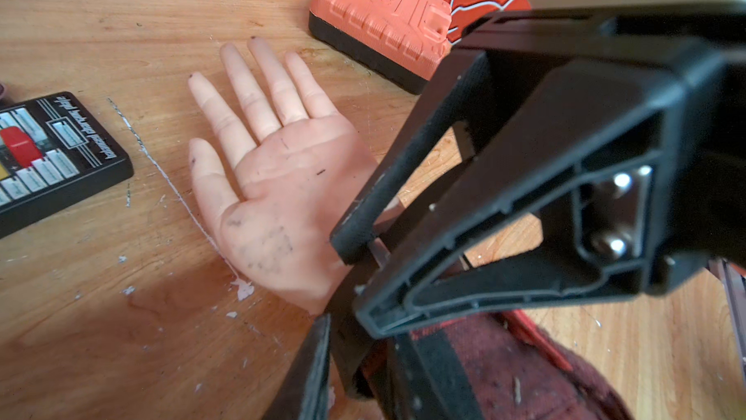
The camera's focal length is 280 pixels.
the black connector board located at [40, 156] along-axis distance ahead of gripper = 7.9 centimeters
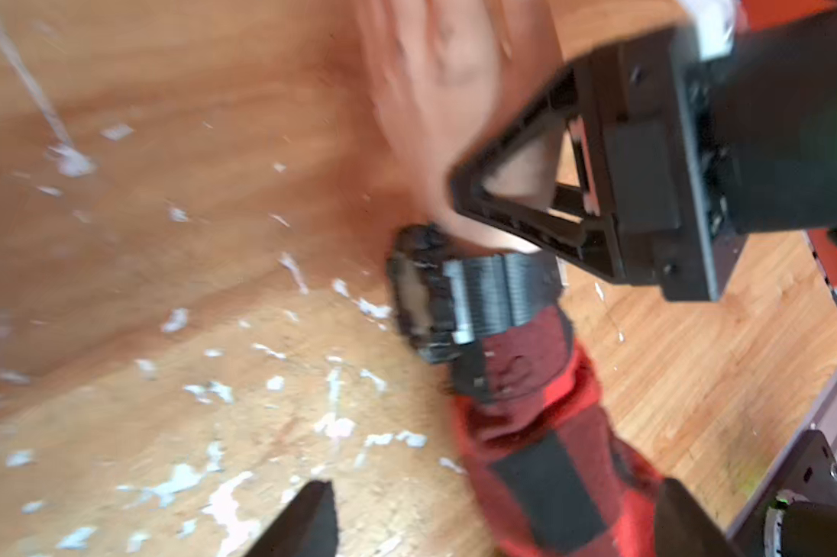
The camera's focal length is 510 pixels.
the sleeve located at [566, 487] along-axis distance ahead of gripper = 8.1 centimeters
